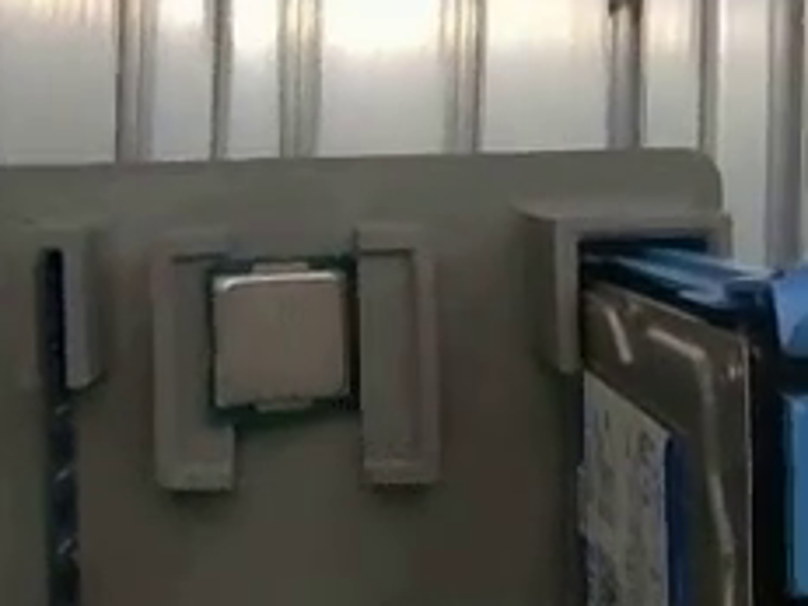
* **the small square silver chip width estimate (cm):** 3.2
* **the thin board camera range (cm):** 31.6
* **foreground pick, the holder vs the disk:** disk
